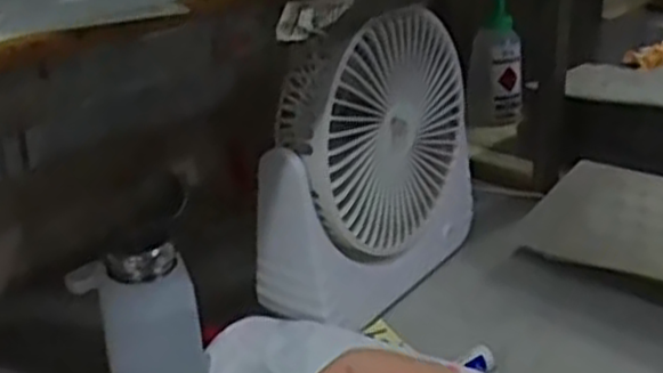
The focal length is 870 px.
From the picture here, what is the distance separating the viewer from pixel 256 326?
555 millimetres

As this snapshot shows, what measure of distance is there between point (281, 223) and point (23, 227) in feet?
0.883

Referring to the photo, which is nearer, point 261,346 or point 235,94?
point 261,346

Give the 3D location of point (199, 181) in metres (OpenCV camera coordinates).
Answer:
(-0.121, -0.004, 0.801)

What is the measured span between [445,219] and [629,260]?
0.453 ft

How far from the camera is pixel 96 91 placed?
1.172 feet

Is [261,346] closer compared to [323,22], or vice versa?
[323,22]

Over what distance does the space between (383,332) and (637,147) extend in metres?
0.338

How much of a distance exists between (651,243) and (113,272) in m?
0.352

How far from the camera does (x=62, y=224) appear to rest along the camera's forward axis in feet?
2.343

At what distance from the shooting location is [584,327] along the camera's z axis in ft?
1.903

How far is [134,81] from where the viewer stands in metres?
0.369

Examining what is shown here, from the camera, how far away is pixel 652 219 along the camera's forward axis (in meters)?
0.612

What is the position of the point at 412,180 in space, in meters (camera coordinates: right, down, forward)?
(0.056, -0.004, 0.599)

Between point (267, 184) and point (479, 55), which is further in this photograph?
point (479, 55)

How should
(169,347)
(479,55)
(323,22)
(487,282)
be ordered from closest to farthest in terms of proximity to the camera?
(323,22) → (169,347) → (487,282) → (479,55)

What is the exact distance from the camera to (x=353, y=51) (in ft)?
1.709

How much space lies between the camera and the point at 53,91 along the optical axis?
339 millimetres

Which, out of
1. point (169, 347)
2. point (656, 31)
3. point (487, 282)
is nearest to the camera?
point (169, 347)

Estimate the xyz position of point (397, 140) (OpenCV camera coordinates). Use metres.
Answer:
(0.044, -0.030, 0.576)

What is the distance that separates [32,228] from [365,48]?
1.089 ft

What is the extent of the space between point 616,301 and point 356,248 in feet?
0.631

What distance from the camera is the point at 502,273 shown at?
2.103ft
